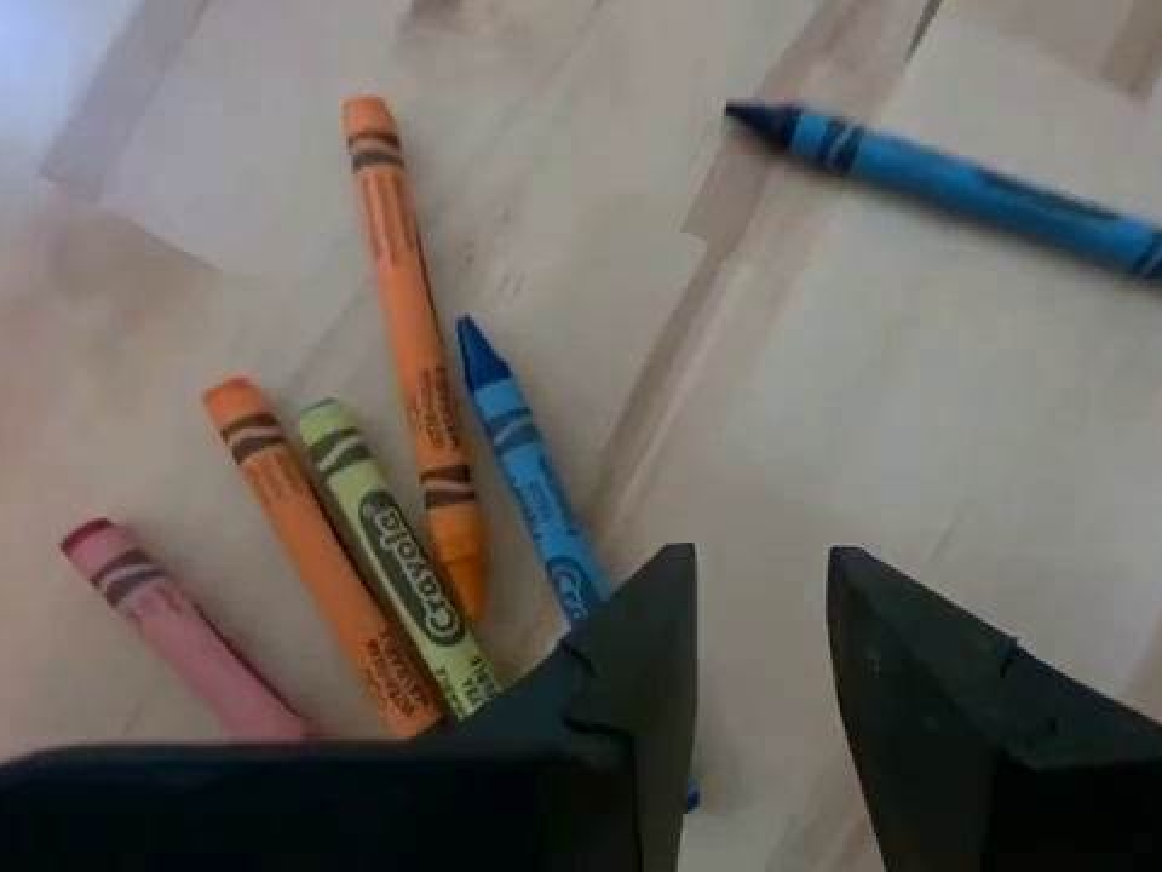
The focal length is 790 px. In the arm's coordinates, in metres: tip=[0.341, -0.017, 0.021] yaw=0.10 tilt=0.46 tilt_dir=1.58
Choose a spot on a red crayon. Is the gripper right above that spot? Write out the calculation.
Red crayon: pixel (102, 553)
Going straight down, the gripper lands at: (745, 569)
Gap right in the picture ~ -0.107 m
Gap up in the picture ~ 0.004 m
Picture right, in the arm's axes = (cos(yaw), sin(yaw)) = (cos(0.10), sin(0.10)) = (0.995, 0.100)
Picture up, in the arm's axes = (-sin(yaw), cos(yaw)) = (-0.100, 0.995)
Move = gap right * picture right + gap up * picture up = -0.107 * (0.995, 0.100) + 0.004 * (-0.100, 0.995) = (-0.107, -0.007) m
Goal = tip + move = (0.341, -0.017) + (-0.107, -0.007) = (0.234, -0.024) m
Distance to move = sqrt((-0.107)**2 + (-0.007)**2) = 0.107 m
Lined up (within 0.02 m)? 0.107 >= 0.02, so no
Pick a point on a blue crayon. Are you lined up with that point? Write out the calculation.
Blue crayon: pixel (572, 565)
Going straight down, the gripper lands at: (745, 569)
Gap right in the picture ~ -0.029 m
Gap up in the picture ~ 0.001 m
Picture right, in the arm's axes = (cos(yaw), sin(yaw)) = (cos(0.10), sin(0.10)) = (0.995, 0.100)
Picture up, in the arm's axes = (-sin(yaw), cos(yaw)) = (-0.100, 0.995)
Move = gap right * picture right + gap up * picture up = -0.029 * (0.995, 0.100) + 0.001 * (-0.100, 0.995) = (-0.029, -0.002) m
Goal = tip + move = (0.341, -0.017) + (-0.029, -0.002) = (0.312, -0.019) m
Distance to move = sqrt((-0.029)**2 + (-0.002)**2) = 0.029 m
Lined up (within 0.02 m)? 0.029 >= 0.02, so no
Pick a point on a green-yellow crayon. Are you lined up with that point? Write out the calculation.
Green-yellow crayon: pixel (405, 580)
Going straight down, the gripper lands at: (745, 569)
Gap right in the picture ~ -0.056 m
Gap up in the picture ~ -0.001 m
Picture right, in the arm's axes = (cos(yaw), sin(yaw)) = (cos(0.10), sin(0.10)) = (0.995, 0.100)
Picture up, in the arm's axes = (-sin(yaw), cos(yaw)) = (-0.100, 0.995)
Move = gap right * picture right + gap up * picture up = -0.056 * (0.995, 0.100) + (-0.001) * (-0.100, 0.995) = (-0.056, -0.007) m
Goal = tip + move = (0.341, -0.017) + (-0.056, -0.007) = (0.285, -0.024) m
Distance to move = sqrt((-0.056)**2 + (-0.007)**2) = 0.056 m
Lined up (within 0.02 m)? 0.056 >= 0.02, so no
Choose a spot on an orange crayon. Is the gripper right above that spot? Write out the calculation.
Orange crayon: pixel (366, 117)
Going straight down, the gripper lands at: (745, 569)
Gap right in the picture ~ -0.065 m
Gap up in the picture ~ 0.079 m
Picture right, in the arm's axes = (cos(yaw), sin(yaw)) = (cos(0.10), sin(0.10)) = (0.995, 0.100)
Picture up, in the arm's axes = (-sin(yaw), cos(yaw)) = (-0.100, 0.995)
Move = gap right * picture right + gap up * picture up = -0.065 * (0.995, 0.100) + 0.079 * (-0.100, 0.995) = (-0.073, 0.072) m
Goal = tip + move = (0.341, -0.017) + (-0.073, 0.072) = (0.268, 0.055) m
Distance to move = sqrt((-0.073)**2 + 0.072**2) = 0.103 m
Lined up (within 0.02 m)? 0.103 >= 0.02, so no
